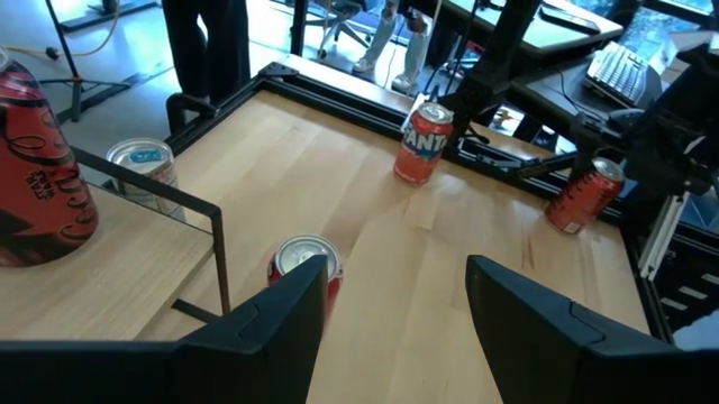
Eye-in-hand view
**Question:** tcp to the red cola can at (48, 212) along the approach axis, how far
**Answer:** 9.3 cm from the fingertips.

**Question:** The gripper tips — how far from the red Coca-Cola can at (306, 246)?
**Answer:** 21.3 cm from the fingertips.

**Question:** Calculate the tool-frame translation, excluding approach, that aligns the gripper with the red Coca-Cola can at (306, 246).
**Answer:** In the end effector's frame, pointing the fingers straight at the red Coca-Cola can at (306, 246) calls for a shift of 6.0 cm to the left and 8.5 cm down.

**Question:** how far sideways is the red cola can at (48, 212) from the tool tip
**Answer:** Roughly 18.8 cm to the left for the red cola can at (48, 212).

